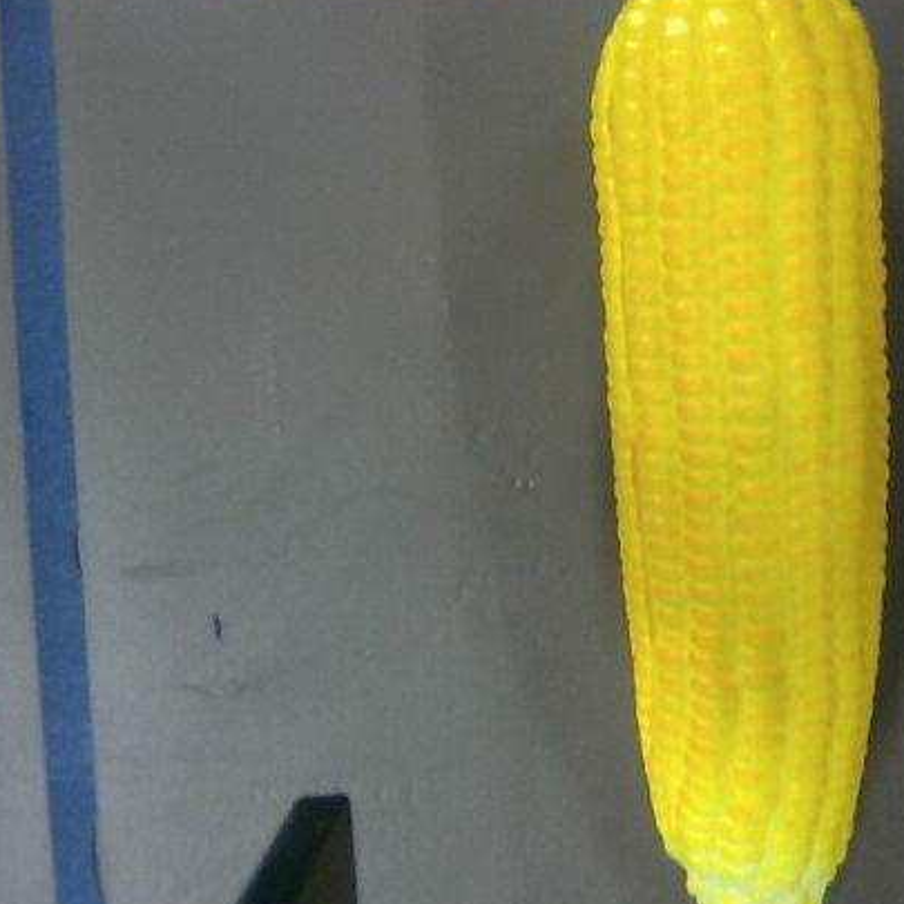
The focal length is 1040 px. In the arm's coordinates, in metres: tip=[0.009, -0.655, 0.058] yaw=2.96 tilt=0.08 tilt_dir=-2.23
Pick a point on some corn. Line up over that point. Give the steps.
Corn: pixel (737, 81)
Going straight down, the gripper lands at: (650, 767)
Offset right in the picture ~ 0.015 m
Offset up in the picture ~ 0.114 m
Picture right, in the arm's axes = (cos(yaw), sin(yaw)) = (cos(2.96), sin(2.96)) = (-0.984, 0.181)
Picture up, in the arm's axes = (-sin(yaw), cos(yaw)) = (-0.181, -0.984)
Move = offset right * picture right + offset up * picture up = 0.015 * (-0.984, 0.181) + 0.114 * (-0.181, -0.984) = (-0.035, -0.109) m
Goal = tip + move = (0.009, -0.655) + (-0.035, -0.109) = (-0.026, -0.764) m
Length of the move = sqrt((-0.035)**2 + (-0.109)**2) = 0.114 m
Lined up to begin with (within 0.02 m)? 0.114 >= 0.02, so no
